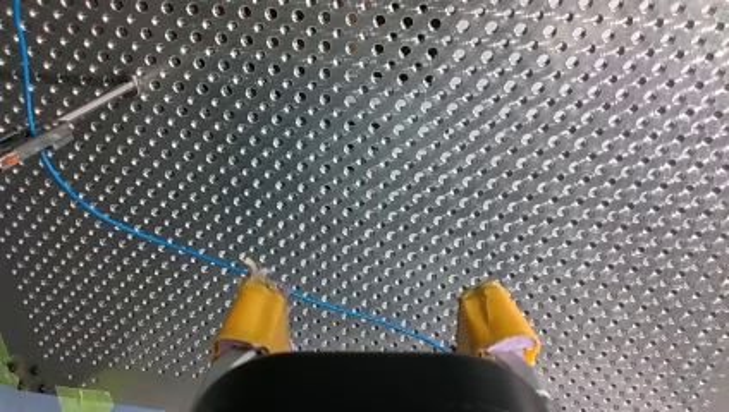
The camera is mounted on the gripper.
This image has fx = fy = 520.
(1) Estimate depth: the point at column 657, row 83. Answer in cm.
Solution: 36.5
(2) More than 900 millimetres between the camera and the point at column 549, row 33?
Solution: No.
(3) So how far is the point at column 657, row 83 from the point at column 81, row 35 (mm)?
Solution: 430
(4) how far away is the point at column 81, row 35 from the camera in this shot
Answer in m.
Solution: 0.404
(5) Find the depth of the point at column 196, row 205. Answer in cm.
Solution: 46.4
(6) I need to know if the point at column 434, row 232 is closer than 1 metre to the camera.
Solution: Yes.
